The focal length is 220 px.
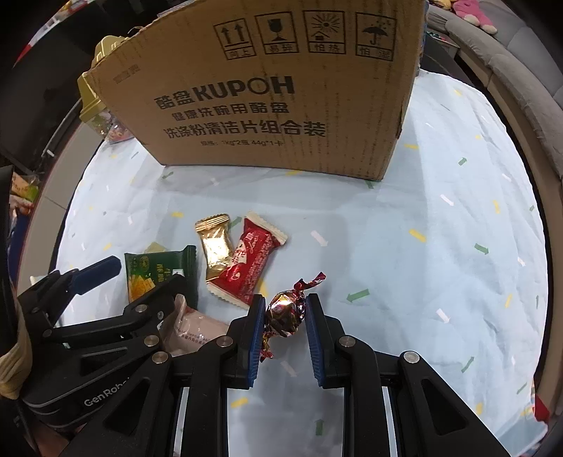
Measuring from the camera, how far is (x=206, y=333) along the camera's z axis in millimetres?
120

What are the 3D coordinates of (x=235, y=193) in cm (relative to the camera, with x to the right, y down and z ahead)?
(-4.2, -4.2, 18.1)

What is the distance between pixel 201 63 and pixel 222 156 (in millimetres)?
97

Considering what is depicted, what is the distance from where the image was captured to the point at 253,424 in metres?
0.118

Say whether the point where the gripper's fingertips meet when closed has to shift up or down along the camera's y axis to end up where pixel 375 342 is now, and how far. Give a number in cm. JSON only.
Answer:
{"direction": "down", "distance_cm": 3.1}

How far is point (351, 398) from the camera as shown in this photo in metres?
0.048

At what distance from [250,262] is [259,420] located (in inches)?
4.71

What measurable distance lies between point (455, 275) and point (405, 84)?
0.136 m

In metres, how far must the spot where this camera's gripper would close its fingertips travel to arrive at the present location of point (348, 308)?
0.043

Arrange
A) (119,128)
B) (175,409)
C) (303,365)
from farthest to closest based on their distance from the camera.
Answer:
1. (119,128)
2. (303,365)
3. (175,409)

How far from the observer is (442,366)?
10.7 centimetres

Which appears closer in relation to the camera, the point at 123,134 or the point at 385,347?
the point at 385,347

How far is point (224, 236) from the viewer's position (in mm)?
164

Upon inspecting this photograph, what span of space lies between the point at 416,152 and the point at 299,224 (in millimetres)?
135

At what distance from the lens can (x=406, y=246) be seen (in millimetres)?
142

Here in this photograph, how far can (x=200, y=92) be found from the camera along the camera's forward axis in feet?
0.345

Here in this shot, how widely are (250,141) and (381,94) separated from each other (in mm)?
101

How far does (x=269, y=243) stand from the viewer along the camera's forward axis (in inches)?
5.86

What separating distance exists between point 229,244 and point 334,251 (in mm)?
79

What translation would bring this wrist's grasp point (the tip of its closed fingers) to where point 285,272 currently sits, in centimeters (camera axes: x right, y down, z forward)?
(0.0, -1.5, 2.3)

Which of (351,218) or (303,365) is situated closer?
(303,365)

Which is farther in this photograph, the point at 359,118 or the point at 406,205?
the point at 406,205

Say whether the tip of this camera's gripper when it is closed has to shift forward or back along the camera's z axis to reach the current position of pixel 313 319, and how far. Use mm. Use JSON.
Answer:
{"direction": "back", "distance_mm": 40}

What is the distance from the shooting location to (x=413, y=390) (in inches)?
1.76

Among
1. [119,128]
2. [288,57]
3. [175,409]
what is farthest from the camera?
[119,128]

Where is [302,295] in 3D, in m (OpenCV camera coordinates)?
(0.010, 0.030, 0.117)

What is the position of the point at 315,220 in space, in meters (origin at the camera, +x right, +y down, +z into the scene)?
(0.023, -0.016, 0.161)
